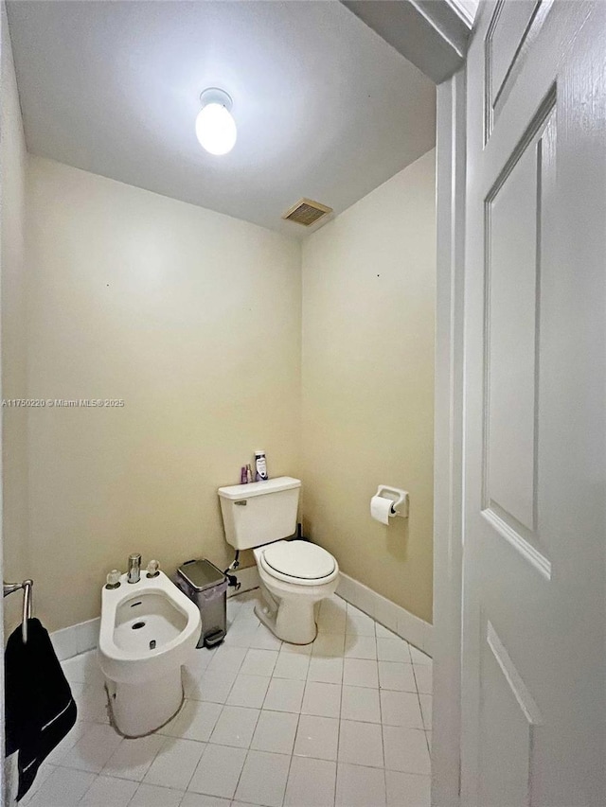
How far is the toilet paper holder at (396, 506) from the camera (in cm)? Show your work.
Edge pixels: (393, 486), (393, 515)
True size ≈ 14.2 cm
Size in the image = 515 - 486 = 29 px
Focal length ≈ 330 px
Distance from the camera = focal length · true size / size in the image = 330 · 14.2 / 29 = 161.6 cm
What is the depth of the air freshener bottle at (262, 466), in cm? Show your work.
Edge pixels: (259, 451), (262, 481)
True size ≈ 18.8 cm
Size in the image = √((262 - 259)² + (481 - 451)²) = 30 px
Distance from the camera = focal length · true size / size in the image = 330 · 18.8 / 30 = 206.8 cm
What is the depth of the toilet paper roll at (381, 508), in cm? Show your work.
Edge pixels: (381, 496), (381, 524)
True size ≈ 13.4 cm
Size in the image = 524 - 496 = 28 px
Distance from the camera = focal length · true size / size in the image = 330 · 13.4 / 28 = 157.9 cm
